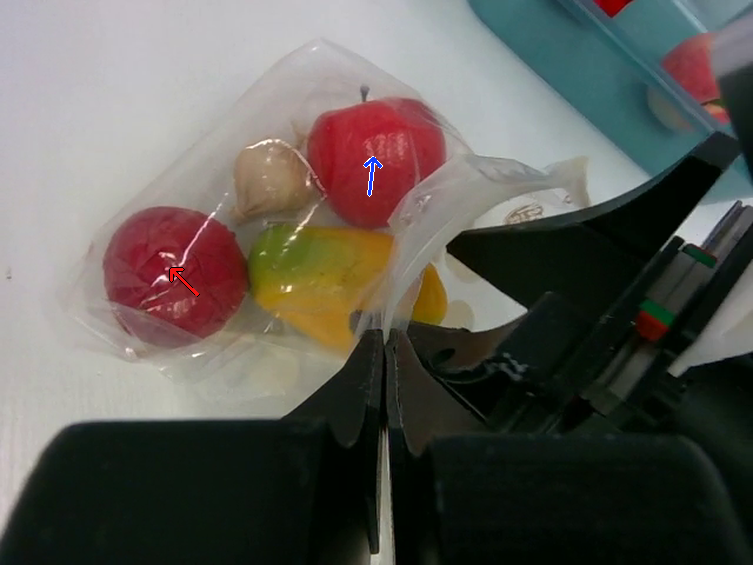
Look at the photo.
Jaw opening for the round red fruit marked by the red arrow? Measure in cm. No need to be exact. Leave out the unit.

6

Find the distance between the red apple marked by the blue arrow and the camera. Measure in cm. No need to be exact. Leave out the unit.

23

